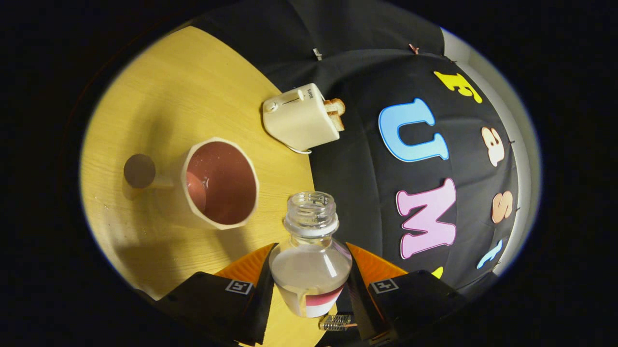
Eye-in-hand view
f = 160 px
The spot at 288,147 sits 19.2 in from the camera.
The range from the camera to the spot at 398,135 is 22.3 in.
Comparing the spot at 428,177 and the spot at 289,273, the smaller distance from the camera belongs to the spot at 289,273.
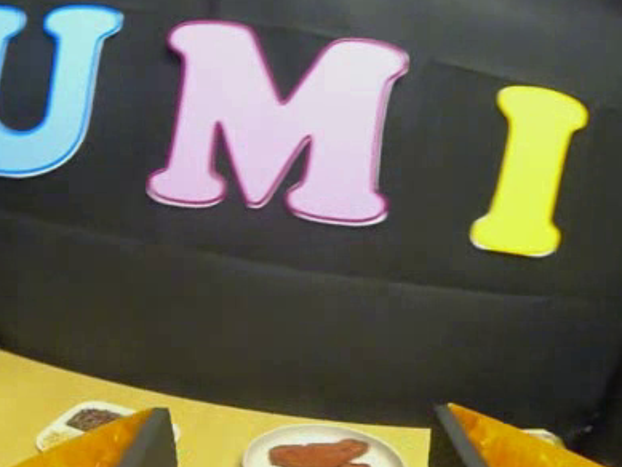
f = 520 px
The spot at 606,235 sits 30.0 in from the camera.
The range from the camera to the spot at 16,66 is 27.3 in.
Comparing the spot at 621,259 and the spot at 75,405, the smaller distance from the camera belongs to the spot at 75,405.
